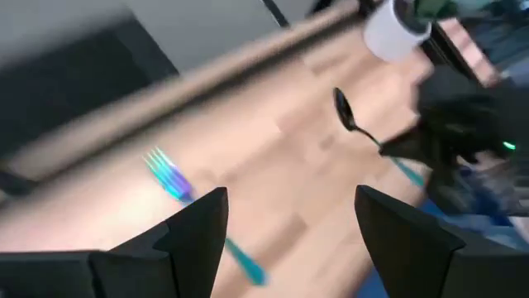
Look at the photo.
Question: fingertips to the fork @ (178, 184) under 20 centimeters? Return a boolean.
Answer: false

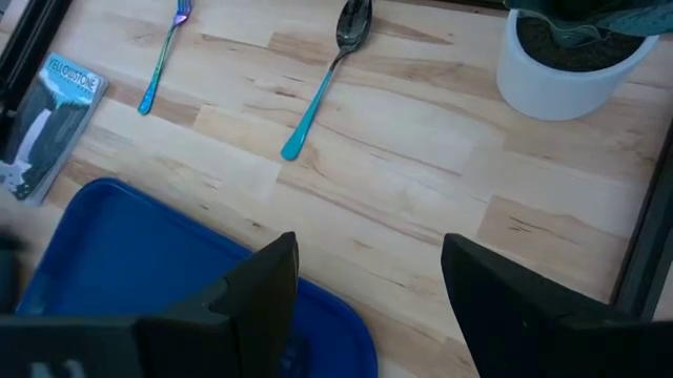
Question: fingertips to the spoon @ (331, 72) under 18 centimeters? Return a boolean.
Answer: false

